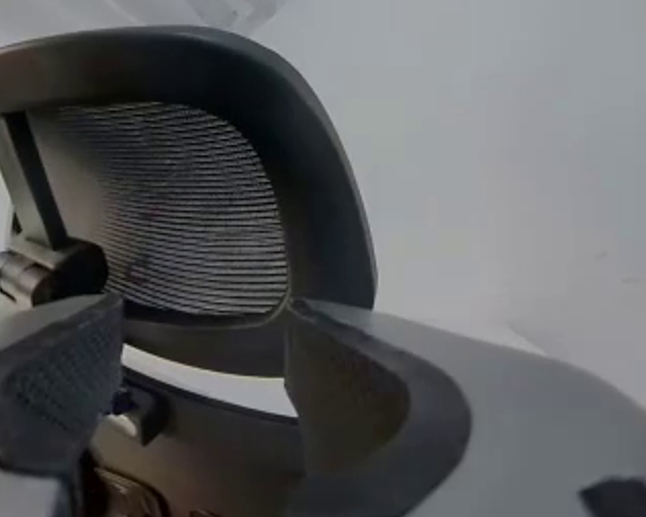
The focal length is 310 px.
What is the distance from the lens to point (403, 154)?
92.9cm

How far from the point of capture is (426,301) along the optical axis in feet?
3.032

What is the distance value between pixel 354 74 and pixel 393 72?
0.130 meters

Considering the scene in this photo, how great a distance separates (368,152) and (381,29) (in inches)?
18.14

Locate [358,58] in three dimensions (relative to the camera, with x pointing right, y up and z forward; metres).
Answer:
(0.164, 0.661, 0.946)

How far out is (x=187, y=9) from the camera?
36.10 inches

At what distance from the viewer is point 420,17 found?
2.949 feet

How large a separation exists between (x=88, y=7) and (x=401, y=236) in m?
1.319

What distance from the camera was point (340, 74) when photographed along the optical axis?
0.962 m

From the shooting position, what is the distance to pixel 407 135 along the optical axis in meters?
0.923

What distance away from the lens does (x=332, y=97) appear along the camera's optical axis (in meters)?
0.970

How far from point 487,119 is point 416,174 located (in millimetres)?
276

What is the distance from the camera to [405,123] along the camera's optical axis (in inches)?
36.40

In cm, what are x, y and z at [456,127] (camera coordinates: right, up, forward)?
(41.9, 35.8, 89.6)

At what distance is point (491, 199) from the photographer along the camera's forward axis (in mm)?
884

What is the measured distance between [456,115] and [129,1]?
1.299m

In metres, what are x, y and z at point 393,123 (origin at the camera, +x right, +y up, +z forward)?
(0.237, 0.398, 0.931)
